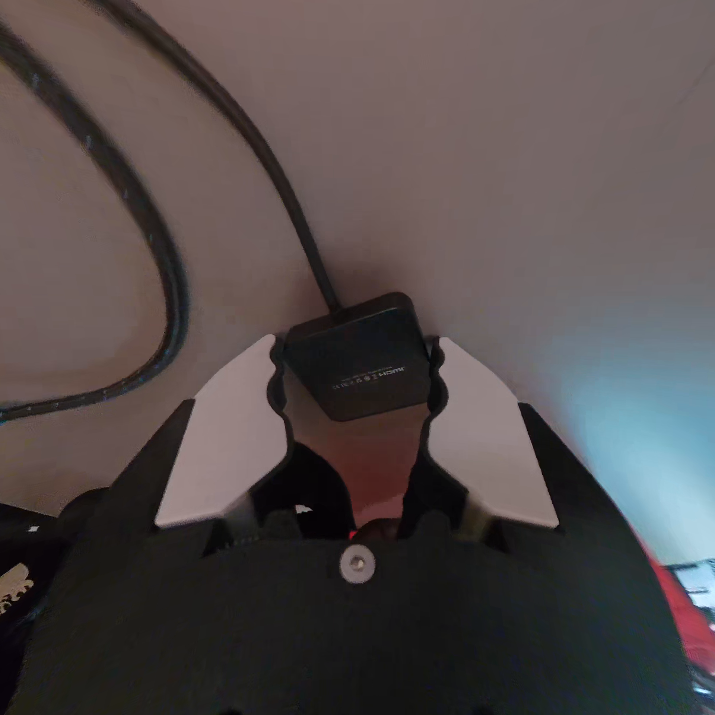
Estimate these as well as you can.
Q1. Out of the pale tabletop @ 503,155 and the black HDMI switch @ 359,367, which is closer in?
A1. The nearer one is the pale tabletop.

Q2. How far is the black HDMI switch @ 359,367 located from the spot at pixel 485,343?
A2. Roughly 6.3 centimetres in a straight line.

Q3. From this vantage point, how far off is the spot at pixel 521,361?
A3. 15.3 centimetres or so.

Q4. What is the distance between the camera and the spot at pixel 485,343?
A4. Roughly 14.6 centimetres from the viewpoint.

